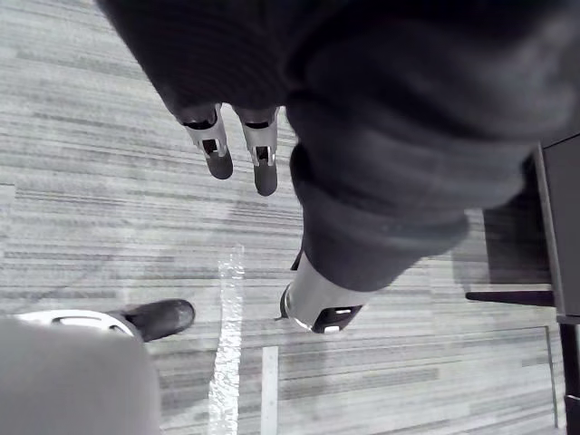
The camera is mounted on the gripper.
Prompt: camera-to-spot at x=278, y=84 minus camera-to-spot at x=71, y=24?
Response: Close to -20.4 inches.

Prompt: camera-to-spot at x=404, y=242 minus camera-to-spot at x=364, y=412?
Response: Close to -22.4 inches.

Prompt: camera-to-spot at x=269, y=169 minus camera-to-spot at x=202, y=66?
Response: Close to 4.5 inches.

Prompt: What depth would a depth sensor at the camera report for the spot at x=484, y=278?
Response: It's roughly 33.9 inches from the lens.

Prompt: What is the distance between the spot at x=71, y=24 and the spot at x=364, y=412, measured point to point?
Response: roughly 43.0 inches

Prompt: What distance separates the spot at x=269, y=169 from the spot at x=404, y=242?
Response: Roughly 5.1 inches in a straight line.

